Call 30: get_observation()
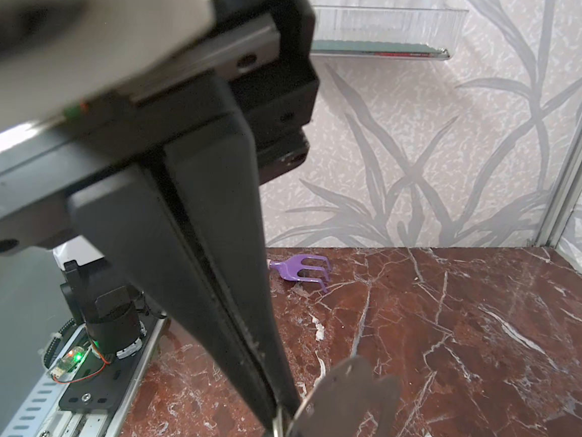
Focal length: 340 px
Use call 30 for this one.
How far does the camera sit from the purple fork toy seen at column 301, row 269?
0.600 meters
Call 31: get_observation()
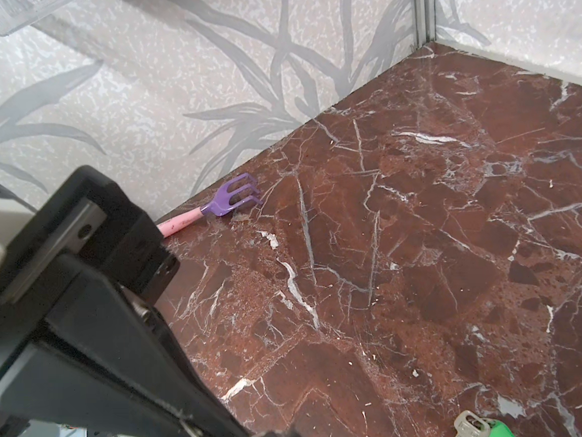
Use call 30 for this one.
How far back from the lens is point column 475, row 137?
0.668 meters
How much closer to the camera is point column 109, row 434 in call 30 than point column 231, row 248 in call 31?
0.186 meters
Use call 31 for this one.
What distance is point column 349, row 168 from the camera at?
0.566 meters
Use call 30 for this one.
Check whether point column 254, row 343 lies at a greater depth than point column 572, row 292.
nope
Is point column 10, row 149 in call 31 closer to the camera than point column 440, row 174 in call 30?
yep
